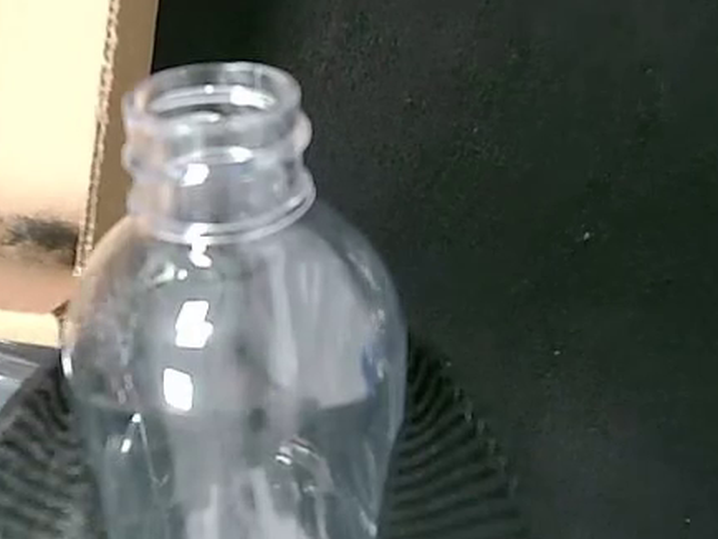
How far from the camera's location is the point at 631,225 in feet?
0.642

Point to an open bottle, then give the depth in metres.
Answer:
(235, 415), 0.098 metres

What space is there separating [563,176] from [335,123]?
5.8 centimetres

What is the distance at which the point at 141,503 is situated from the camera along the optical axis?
100 mm

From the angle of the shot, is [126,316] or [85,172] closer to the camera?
[126,316]

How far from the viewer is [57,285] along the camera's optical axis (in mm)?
158

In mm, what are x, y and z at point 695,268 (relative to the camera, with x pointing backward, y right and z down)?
(-200, 84, 0)

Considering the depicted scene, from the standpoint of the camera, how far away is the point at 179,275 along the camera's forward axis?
3.91 inches

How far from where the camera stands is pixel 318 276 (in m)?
0.104

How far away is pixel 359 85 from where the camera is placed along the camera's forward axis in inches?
7.24

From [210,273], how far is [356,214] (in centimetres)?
9.3

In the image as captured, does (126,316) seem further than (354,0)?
No

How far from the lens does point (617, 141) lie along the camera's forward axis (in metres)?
0.191

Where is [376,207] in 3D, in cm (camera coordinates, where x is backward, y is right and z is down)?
(-18.9, 0.4, -1.6)

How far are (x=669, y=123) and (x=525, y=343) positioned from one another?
6.4 centimetres

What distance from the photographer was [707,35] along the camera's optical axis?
0.622 ft

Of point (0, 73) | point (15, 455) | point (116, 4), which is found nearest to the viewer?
point (15, 455)
